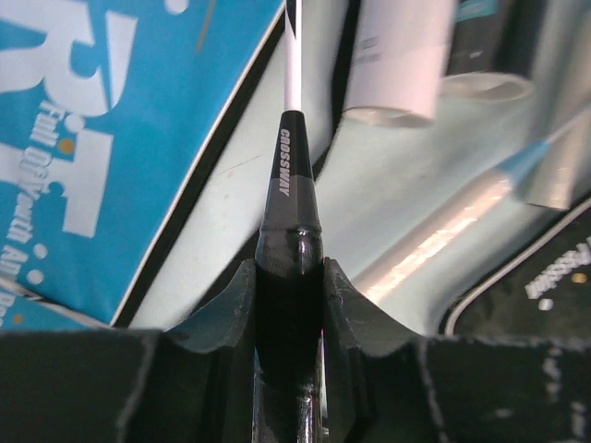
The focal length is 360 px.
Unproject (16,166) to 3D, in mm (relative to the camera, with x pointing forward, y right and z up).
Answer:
(274, -217, 44)

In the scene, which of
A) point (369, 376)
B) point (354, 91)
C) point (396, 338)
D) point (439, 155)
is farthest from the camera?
point (439, 155)

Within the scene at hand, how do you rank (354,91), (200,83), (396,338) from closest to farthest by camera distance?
1. (396,338)
2. (354,91)
3. (200,83)

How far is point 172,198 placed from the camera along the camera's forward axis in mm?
287

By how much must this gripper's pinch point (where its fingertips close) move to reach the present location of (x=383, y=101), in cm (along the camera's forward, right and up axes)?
(8.9, 5.8, 9.9)

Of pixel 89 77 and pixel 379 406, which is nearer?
pixel 379 406

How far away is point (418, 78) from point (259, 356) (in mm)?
209

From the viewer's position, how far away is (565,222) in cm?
30.3

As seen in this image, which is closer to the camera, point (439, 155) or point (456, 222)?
point (456, 222)

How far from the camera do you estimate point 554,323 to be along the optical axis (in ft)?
1.036

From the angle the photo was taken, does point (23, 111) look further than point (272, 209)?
Yes

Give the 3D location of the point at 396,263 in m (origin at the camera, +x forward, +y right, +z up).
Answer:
(0.268, 0.073, -0.029)

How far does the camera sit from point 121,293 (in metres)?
0.296

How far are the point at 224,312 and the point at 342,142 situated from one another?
23.5 centimetres

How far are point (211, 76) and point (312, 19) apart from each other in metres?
0.093

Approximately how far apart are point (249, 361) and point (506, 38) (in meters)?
0.263

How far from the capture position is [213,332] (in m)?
0.076

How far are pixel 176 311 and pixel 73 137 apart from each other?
0.161m

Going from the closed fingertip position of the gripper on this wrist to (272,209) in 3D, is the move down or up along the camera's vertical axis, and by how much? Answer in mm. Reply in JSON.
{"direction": "up", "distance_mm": 23}

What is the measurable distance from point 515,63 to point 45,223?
363mm

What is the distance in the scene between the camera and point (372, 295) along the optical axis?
0.879 ft

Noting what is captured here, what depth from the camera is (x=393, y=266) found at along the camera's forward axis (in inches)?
10.55

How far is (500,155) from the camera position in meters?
0.310

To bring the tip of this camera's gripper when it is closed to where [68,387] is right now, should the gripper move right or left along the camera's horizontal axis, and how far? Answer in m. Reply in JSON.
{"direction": "left", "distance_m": 0.018}

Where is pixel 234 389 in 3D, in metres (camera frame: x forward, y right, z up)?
(0.065, -0.012, -0.030)

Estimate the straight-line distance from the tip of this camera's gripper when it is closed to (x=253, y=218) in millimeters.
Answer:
160

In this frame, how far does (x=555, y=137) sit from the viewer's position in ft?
0.915
